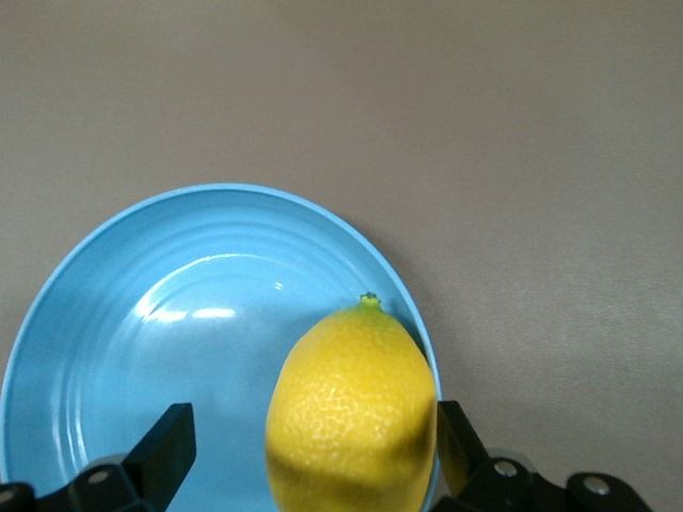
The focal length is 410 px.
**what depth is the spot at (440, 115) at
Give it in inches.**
Depth: 8.0 inches.

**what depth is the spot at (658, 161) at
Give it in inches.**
Depth: 7.4 inches.

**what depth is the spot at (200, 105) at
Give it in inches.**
Depth: 8.8 inches.

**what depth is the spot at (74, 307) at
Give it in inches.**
Depth: 7.4 inches.

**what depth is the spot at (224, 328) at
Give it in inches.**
Depth: 7.6 inches.

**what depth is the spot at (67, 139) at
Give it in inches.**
Depth: 9.1 inches.

